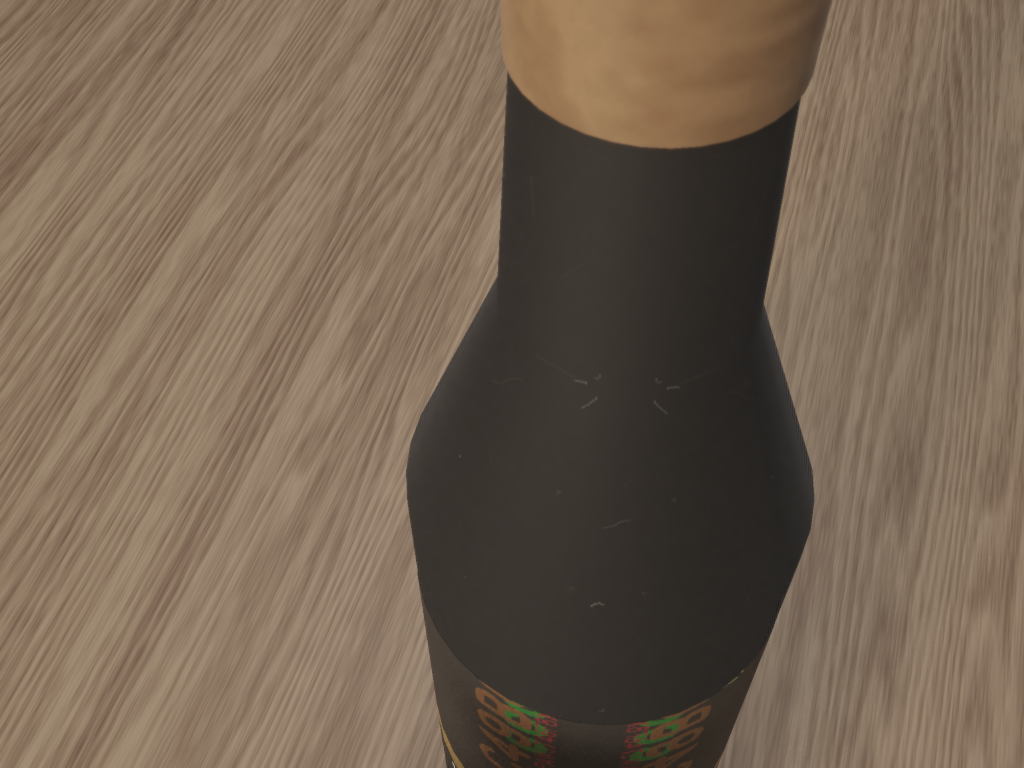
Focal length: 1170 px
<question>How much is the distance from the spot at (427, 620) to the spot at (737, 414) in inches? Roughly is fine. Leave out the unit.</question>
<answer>3</answer>
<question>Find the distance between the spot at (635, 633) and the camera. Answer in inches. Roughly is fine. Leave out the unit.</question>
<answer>6</answer>
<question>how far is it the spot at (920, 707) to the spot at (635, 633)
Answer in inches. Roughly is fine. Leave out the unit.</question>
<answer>7</answer>
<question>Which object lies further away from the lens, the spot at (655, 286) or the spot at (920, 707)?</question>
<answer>spot at (920, 707)</answer>
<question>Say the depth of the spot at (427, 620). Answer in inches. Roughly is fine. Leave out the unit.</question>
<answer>7</answer>
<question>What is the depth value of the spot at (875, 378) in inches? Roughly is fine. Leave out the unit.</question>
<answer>14</answer>
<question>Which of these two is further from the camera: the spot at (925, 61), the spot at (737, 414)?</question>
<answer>spot at (925, 61)</answer>
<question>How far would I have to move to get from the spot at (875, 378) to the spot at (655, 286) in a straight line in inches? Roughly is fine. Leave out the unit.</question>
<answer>10</answer>
